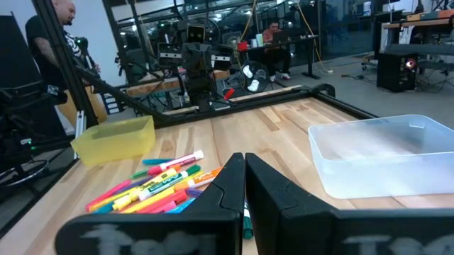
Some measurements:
Operator: Which way would a fan aimed from the yellow marker at <125, 200> at the white cap at <199, 153> push the air, left or right as seen by the camera?
Robot: right
Operator: If the gripper is at the image centre, which way, right or left, must it move in the image to get away from the red marker at <126, 183>?
Robot: right
Operator: If the yellow marker at <125, 200> were turned to face the white cap at <199, 153>, would it be facing to the right or left in the photo?
Robot: right
